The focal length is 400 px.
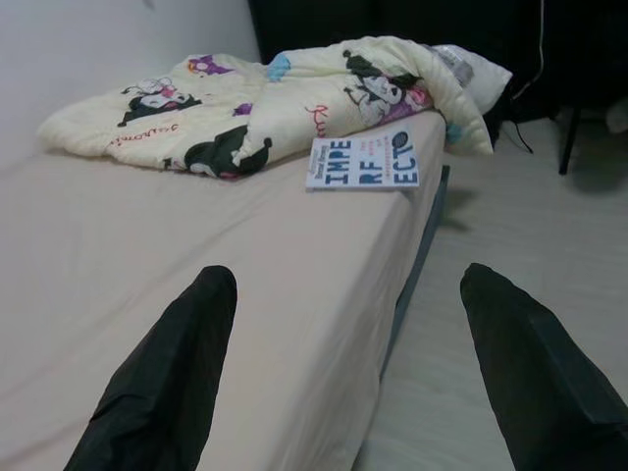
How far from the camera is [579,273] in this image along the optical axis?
1005 mm

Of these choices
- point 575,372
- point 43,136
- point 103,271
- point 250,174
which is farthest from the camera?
point 43,136

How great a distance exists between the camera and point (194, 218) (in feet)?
2.162

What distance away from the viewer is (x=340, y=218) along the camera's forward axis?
62.0 centimetres

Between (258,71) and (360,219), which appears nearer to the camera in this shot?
(360,219)

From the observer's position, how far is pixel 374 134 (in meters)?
0.819

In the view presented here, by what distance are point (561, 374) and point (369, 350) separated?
51.9 cm

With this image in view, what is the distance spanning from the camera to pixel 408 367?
0.878m

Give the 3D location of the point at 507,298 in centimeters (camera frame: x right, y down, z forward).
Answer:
(3.9, 1.3, 8.3)

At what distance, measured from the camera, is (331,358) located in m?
0.463

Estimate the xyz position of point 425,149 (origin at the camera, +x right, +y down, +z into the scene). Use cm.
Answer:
(21.1, -16.7, 78.7)

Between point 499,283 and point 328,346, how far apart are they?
0.395 metres

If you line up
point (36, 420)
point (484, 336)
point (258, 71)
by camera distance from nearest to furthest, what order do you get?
point (484, 336) < point (36, 420) < point (258, 71)

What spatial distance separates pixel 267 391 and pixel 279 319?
3.57 inches

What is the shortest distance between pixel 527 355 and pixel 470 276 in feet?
0.096

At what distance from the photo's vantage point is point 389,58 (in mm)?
859

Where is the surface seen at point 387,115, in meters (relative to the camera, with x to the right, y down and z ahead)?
(0.146, -0.251, 0.844)

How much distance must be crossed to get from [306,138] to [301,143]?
1.3 cm

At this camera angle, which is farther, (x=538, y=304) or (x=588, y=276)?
(x=588, y=276)

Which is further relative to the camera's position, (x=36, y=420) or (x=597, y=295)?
(x=597, y=295)

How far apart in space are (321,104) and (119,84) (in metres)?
0.627

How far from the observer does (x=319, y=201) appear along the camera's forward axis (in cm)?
65.8

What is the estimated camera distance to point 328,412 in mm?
458
